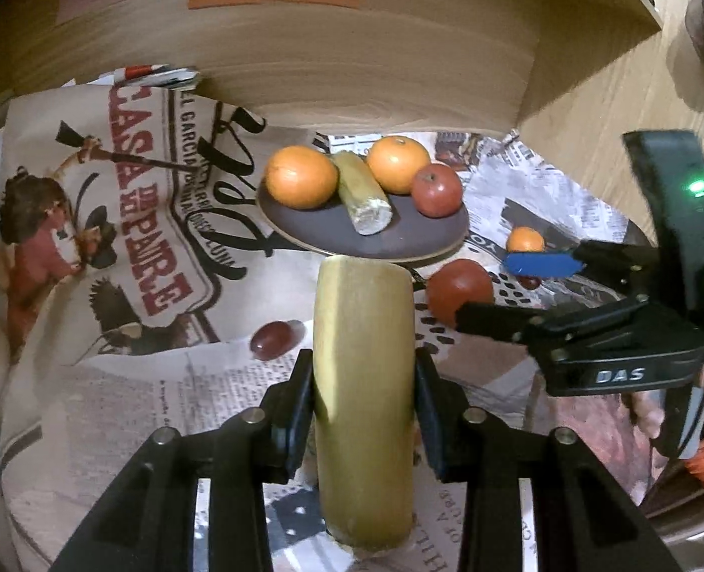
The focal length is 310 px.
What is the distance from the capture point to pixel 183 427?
0.414 feet

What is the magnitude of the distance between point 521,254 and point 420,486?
16.6cm

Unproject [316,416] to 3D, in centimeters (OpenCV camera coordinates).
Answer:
(-1.2, 4.4, 9.7)

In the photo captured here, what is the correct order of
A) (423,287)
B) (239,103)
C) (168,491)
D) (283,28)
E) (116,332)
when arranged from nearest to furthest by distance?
(168,491) → (116,332) → (423,287) → (283,28) → (239,103)

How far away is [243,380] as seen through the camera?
0.509 ft

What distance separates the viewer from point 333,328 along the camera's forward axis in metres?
0.097

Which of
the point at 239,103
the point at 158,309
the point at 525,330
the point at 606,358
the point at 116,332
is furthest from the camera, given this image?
the point at 239,103

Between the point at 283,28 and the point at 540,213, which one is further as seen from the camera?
the point at 540,213

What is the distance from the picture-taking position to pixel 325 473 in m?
0.091

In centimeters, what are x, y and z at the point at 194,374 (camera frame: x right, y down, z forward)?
(-8.8, 5.0, 15.2)

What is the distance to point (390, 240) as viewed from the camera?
249 mm

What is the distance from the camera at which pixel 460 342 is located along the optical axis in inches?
7.50

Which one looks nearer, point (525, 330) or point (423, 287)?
point (525, 330)

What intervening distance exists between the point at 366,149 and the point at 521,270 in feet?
0.932

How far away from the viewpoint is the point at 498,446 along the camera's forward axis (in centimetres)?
6.2

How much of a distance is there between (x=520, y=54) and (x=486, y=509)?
571 mm

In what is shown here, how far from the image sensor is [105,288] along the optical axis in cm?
18.0

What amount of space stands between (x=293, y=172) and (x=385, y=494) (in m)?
0.224

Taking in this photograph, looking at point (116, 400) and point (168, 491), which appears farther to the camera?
point (116, 400)

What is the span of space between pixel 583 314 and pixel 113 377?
0.245 metres

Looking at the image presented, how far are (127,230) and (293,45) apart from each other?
0.889ft

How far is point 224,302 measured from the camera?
195mm

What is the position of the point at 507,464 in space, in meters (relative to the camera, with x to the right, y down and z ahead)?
(0.035, 0.042, 0.056)
